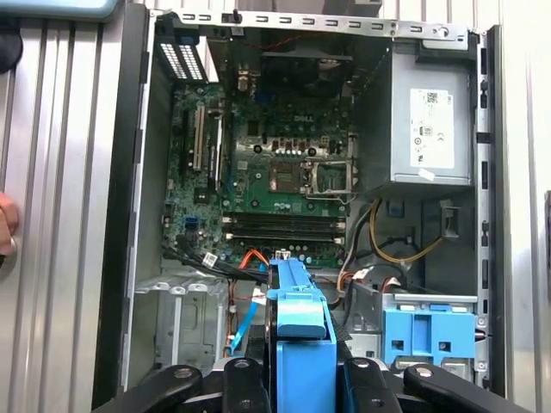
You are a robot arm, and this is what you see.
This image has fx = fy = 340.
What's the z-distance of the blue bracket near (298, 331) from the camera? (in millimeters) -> 121
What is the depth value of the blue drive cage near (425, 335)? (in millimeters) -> 304
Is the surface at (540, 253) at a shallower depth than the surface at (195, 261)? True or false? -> false
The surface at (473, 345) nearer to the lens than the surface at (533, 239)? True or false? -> true
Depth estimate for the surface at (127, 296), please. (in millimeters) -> 299
